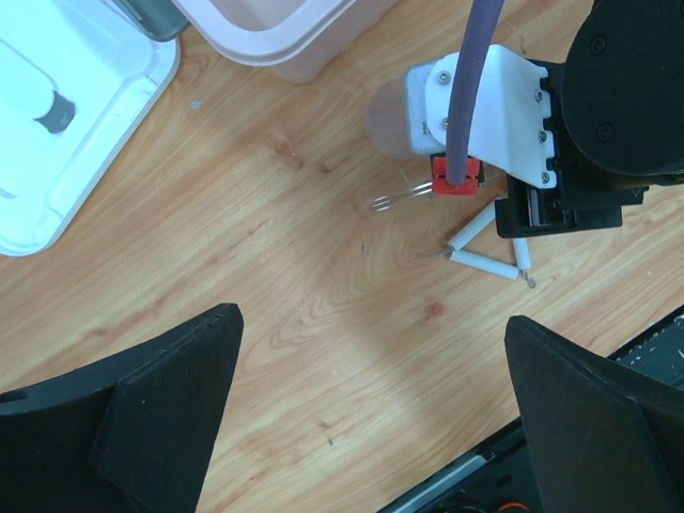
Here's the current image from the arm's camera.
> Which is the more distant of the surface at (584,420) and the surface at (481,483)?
surface at (481,483)
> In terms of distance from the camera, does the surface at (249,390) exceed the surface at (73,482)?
yes
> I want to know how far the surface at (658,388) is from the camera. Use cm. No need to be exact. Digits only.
8
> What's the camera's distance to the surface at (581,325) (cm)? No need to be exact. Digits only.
36
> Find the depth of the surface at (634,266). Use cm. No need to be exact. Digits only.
36
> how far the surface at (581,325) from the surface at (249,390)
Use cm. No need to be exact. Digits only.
28
